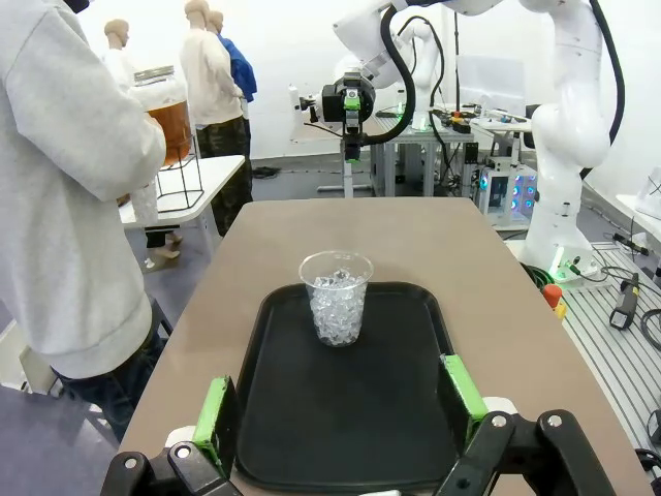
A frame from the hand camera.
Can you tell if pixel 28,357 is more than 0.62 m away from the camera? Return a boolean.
true

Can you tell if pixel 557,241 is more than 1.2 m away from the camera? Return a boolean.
false

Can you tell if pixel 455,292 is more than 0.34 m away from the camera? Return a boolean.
true

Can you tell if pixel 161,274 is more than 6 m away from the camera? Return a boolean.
false

